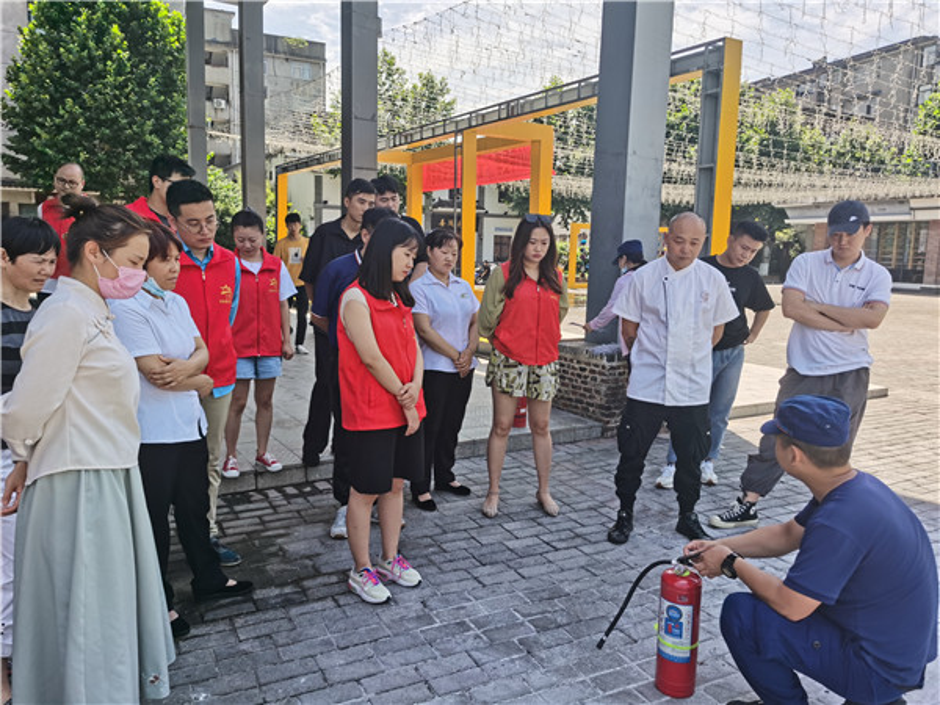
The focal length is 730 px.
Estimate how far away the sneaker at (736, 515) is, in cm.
402.5
